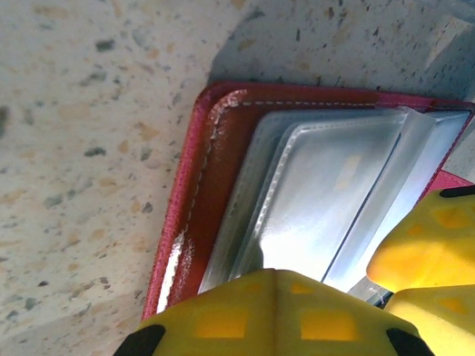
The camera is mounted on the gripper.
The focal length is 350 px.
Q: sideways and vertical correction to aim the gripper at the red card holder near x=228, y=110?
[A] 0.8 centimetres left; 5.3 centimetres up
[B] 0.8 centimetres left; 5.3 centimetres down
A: [A]
